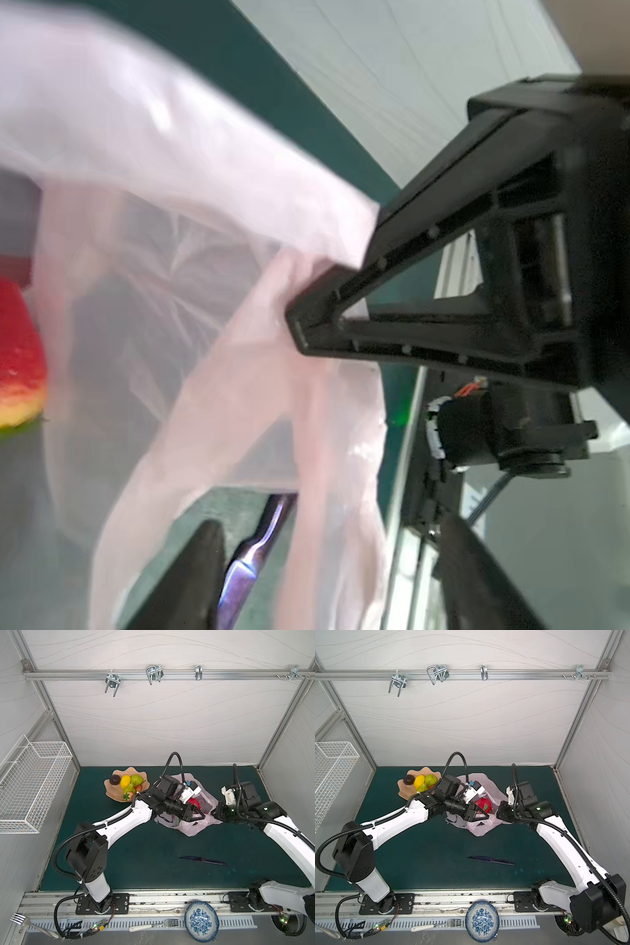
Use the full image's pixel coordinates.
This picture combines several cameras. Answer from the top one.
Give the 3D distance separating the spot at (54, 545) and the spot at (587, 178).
about 28.2 centimeters
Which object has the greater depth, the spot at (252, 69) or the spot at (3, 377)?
the spot at (252, 69)
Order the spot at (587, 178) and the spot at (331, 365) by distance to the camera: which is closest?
the spot at (587, 178)
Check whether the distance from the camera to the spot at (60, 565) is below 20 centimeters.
no
